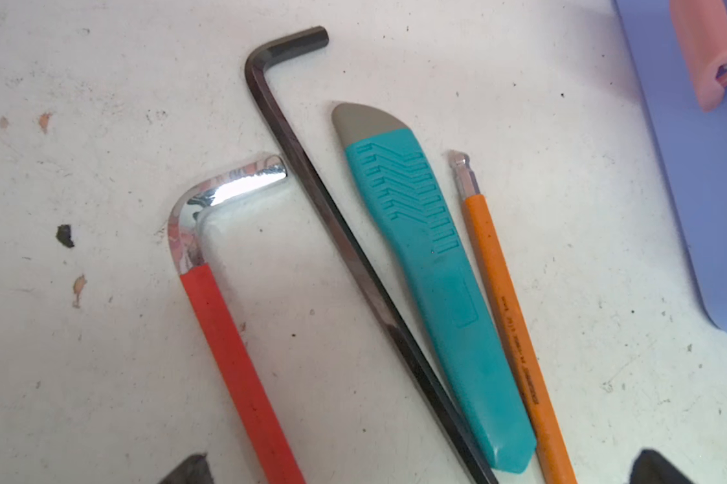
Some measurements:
The depth of the teal plastic utility knife @ 397,186 is 7 inches.
The true width of the teal plastic utility knife @ 397,186 is 1 inch.
